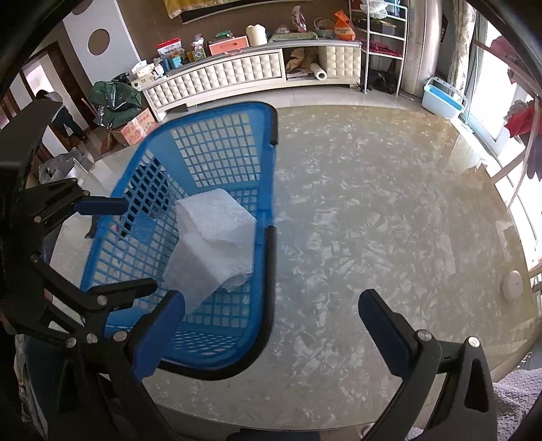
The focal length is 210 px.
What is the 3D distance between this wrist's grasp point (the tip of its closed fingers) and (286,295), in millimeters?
109

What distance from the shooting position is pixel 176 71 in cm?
107.2

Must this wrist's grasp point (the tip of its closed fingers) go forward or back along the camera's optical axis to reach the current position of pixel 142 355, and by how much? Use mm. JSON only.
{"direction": "back", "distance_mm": 72}

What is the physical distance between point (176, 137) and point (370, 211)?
0.286 m

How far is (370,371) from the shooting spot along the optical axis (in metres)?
0.171

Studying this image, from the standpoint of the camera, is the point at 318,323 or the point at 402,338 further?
the point at 318,323

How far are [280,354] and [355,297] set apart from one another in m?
0.105

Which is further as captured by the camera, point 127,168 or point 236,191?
point 236,191

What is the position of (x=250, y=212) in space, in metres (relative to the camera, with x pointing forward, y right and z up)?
(0.289, -0.031, 0.026)

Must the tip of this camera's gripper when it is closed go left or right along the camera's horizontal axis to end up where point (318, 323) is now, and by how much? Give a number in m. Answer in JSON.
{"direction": "right", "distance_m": 0.050}

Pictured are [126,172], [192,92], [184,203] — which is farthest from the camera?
[192,92]

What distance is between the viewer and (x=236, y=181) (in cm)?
31.2

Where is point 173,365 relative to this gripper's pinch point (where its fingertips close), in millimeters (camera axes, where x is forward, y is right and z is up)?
(-36, -59, -42)

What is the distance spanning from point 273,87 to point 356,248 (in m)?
1.527

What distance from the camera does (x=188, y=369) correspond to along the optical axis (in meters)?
0.091

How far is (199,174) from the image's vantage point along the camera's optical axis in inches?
11.65

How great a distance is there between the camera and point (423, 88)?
3.329ft

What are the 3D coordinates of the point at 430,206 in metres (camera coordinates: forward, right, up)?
(0.256, 0.249, 0.040)

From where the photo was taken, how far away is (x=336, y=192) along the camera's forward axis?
11.43 inches

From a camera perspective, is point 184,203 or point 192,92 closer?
point 184,203

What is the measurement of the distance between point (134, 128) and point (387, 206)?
1774mm

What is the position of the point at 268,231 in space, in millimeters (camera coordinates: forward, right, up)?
(125, -3, 0)

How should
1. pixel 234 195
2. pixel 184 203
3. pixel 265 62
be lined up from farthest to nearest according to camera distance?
pixel 265 62 → pixel 234 195 → pixel 184 203

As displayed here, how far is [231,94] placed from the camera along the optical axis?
4.362 ft

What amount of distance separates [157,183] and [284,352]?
0.264 metres

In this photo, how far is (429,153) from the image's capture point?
30.9 cm

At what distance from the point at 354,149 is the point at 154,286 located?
14.10 inches
